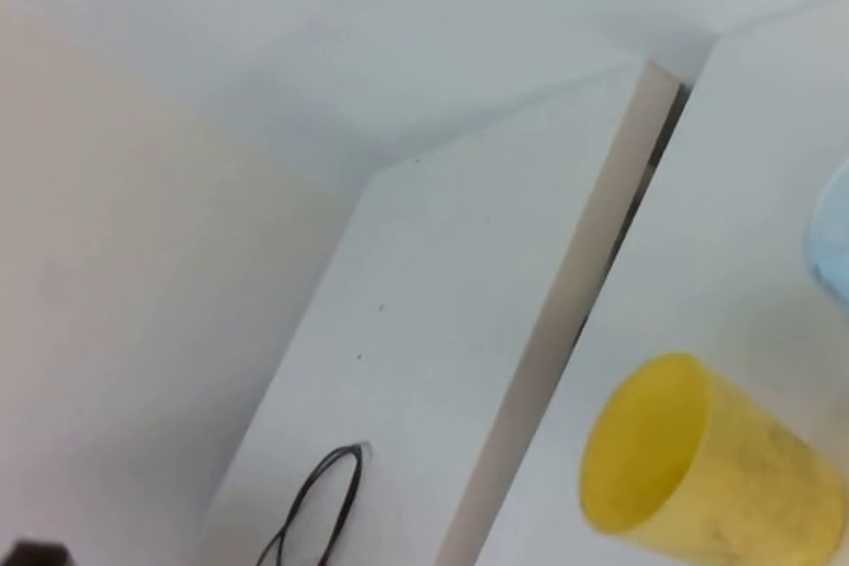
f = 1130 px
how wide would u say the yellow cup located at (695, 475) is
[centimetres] From the image, the width of the yellow cup located at (695, 475) is estimated at 6.7 cm.
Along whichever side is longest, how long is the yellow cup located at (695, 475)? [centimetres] Physically, the yellow cup located at (695, 475) is about 10.6 cm in length.
